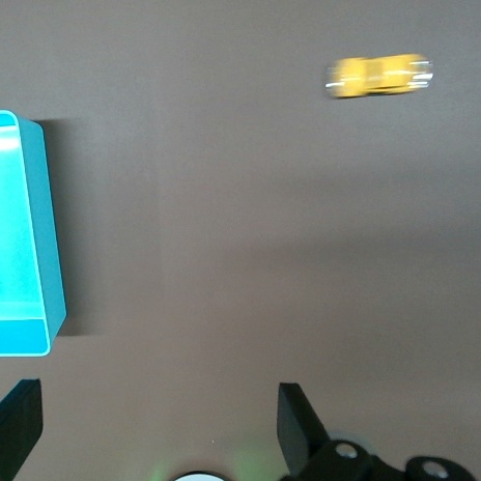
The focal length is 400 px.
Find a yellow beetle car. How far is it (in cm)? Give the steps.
Position in the image: (356, 77)
Opposite edges: (327, 79), (431, 71)
Span in the image = sqrt((431 - 327)^2 + (79 - 71)^2) = 104 px
Physical span: about 13.8 cm
Distance = focal length * physical span / span in the image = 400 * 13.8 / 104 = 53.1 cm
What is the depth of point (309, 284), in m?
0.615
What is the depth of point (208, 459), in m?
0.703
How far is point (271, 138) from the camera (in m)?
0.563
